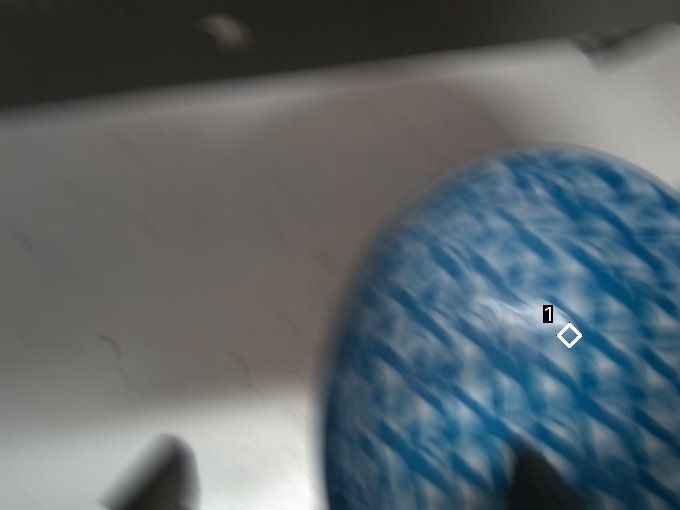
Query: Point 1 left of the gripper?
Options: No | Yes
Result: No
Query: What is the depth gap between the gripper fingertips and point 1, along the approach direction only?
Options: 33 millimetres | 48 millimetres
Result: 48 millimetres
